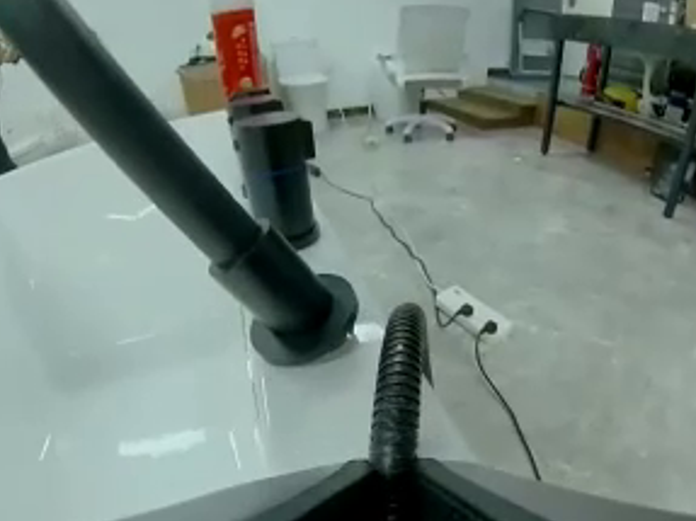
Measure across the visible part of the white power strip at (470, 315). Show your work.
True size ≈ 22.3 cm
Edge pixels: (438, 295), (503, 336)
Apparent size = √((503 − 438)² + (336 − 295)²) = 77 px
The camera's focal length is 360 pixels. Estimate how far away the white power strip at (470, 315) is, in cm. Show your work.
Distance = focal length × true size ÷ apparent size = 360 × 22.3 ÷ 77 = 104.3 cm
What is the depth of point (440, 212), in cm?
158.4
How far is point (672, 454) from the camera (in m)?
0.65
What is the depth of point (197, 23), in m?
2.37
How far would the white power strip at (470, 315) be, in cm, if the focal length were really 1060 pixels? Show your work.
Distance = focal length × true size ÷ apparent size = 1060 × 22.3 ÷ 77 = 307.0 cm
